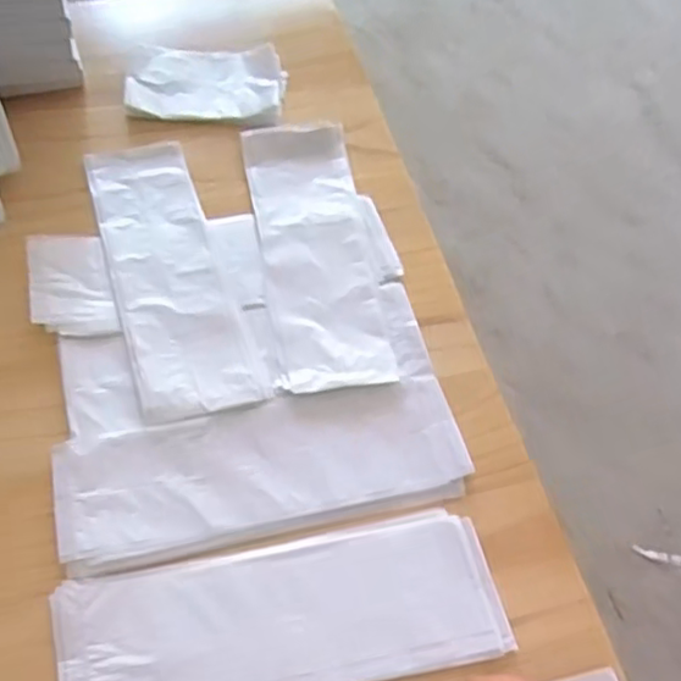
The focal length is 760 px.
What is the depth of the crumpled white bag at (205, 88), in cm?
64.8
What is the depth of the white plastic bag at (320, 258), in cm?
57.6
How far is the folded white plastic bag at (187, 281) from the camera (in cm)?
56.2
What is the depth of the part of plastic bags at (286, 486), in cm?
49.0
